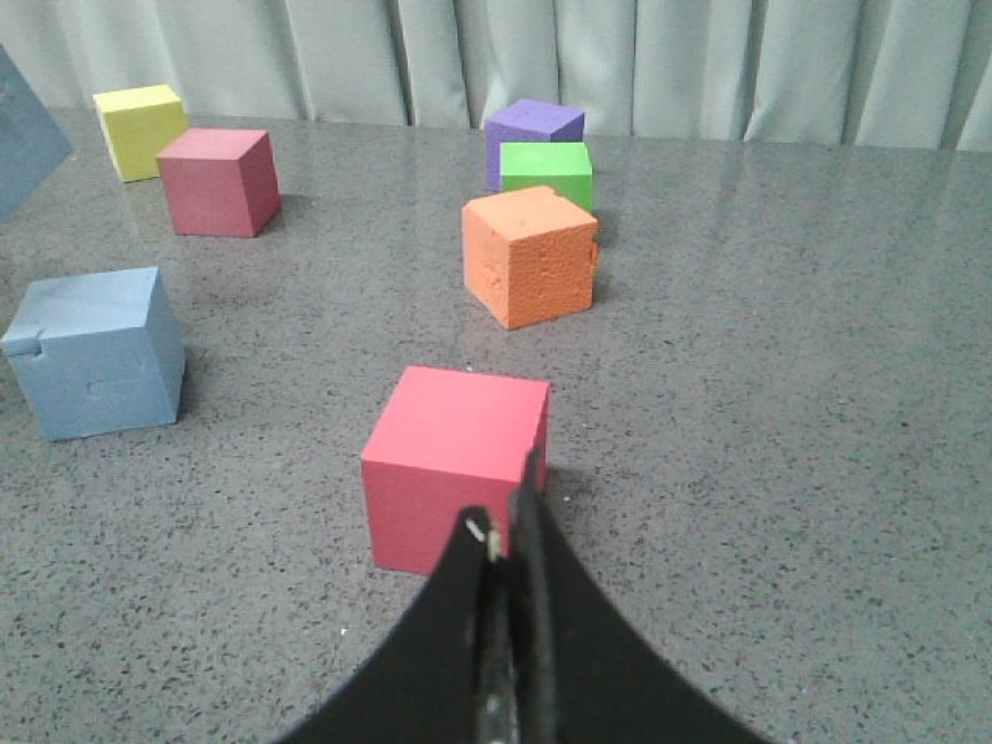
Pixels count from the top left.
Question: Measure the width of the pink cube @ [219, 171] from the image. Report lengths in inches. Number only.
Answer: 3.2

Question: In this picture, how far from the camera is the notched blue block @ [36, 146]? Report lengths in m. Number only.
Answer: 0.369

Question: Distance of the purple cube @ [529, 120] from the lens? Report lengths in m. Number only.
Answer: 0.599

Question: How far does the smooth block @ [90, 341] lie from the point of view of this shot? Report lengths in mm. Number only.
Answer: 355

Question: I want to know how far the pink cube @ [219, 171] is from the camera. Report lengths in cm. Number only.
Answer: 53.8

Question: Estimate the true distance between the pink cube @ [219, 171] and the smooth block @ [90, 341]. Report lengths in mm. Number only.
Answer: 220

